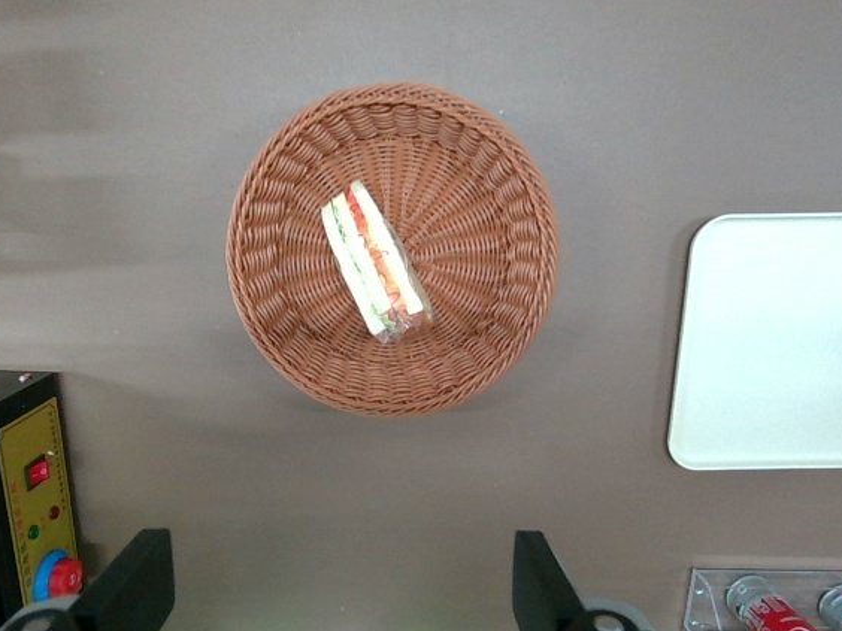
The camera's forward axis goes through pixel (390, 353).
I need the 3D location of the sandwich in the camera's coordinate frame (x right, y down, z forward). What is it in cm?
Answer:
(-1.4, -7.6, 47.2)
